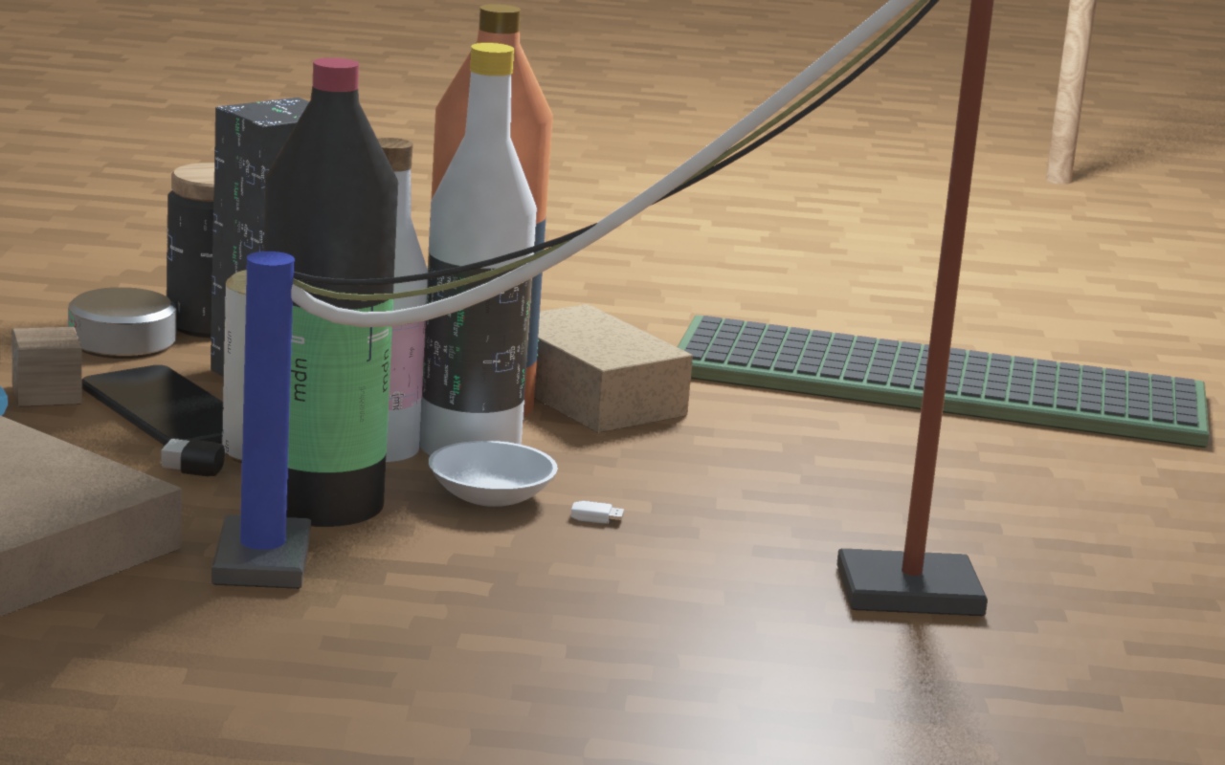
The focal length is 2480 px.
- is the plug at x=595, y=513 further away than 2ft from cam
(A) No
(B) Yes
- B
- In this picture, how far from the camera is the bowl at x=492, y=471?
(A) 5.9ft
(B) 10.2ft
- A
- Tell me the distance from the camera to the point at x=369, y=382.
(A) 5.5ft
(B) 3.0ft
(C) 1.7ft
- A
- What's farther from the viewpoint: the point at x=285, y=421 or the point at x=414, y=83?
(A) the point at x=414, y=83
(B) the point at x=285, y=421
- A
